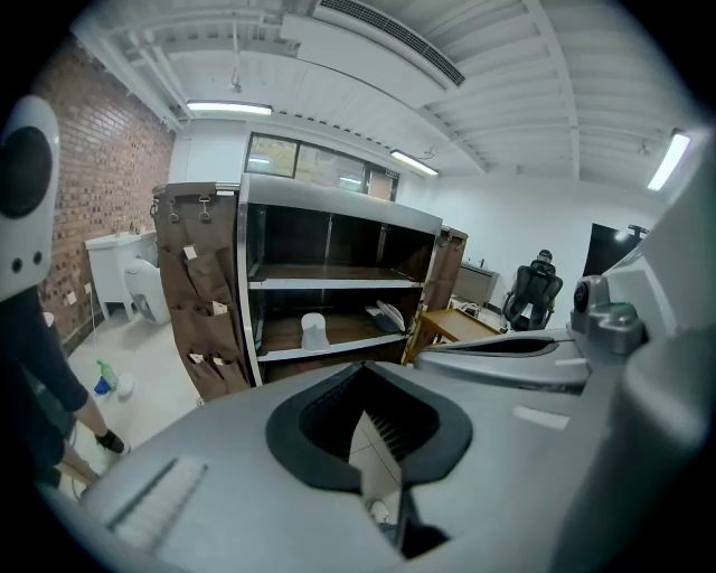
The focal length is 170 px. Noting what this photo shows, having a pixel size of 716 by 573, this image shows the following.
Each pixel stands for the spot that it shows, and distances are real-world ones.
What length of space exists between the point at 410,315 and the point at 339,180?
346.0cm

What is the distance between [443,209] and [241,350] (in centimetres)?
448.2

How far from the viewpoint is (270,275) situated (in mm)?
536

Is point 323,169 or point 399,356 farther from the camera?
point 323,169

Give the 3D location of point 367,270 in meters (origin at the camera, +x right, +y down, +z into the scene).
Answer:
(0.041, -0.067, 0.863)

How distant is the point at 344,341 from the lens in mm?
740

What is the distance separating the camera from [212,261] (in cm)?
36.1

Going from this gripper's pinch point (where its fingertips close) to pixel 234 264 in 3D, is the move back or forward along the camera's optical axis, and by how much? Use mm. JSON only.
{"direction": "forward", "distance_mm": 316}

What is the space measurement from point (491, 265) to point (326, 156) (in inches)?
157.30

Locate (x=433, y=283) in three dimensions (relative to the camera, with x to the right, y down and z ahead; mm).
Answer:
(403, 3, 876)

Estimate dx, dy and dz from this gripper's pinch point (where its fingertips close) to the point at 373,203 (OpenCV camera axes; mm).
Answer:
(36, -314, 408)

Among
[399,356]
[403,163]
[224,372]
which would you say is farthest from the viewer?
[403,163]

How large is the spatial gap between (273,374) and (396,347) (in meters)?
0.707

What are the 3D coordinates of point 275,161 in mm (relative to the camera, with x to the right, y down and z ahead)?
(-1567, -2280, 2574)

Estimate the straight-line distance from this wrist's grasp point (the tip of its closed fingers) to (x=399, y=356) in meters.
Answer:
0.904

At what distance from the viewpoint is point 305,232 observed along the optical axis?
865 mm

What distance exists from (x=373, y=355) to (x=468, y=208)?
3.741 meters

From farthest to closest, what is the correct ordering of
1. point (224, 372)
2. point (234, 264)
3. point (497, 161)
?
point (497, 161)
point (224, 372)
point (234, 264)

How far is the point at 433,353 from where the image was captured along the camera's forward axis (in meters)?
0.099

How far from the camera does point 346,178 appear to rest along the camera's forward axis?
130.89 inches

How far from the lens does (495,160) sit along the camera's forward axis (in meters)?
2.360

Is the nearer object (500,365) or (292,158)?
(500,365)

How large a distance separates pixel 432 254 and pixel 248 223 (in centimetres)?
71.7

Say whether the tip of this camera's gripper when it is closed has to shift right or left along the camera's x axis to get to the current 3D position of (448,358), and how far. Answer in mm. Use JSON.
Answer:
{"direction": "right", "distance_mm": 43}

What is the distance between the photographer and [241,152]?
2.120 metres

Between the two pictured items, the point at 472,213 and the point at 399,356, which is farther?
the point at 472,213

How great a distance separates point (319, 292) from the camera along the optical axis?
1.017 meters
